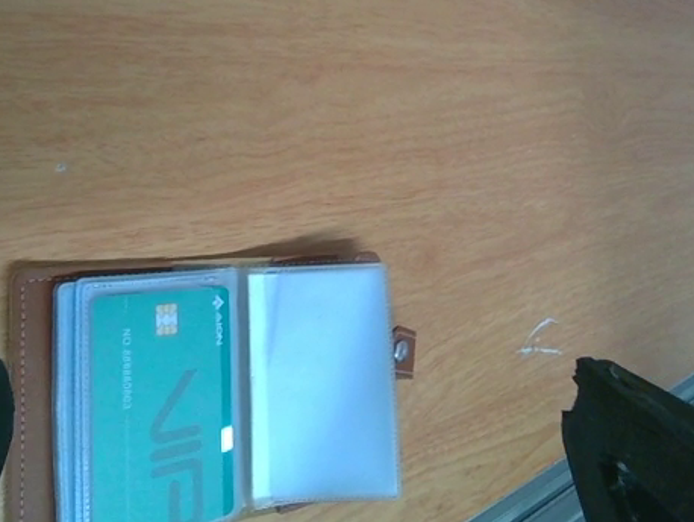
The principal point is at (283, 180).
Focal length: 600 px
Prompt: How far is the wallet from the closed-fingertip point along each camera axis (x right, y down, z forward)? Report x, y, z in mm, measured from the fingertips.
Response: [-3, 83, 134]

Prompt: what's the x/y/z offset of the teal credit card from the fingertips in mm? camera axes: x right, y down, z forward
Response: [-44, 24, 115]

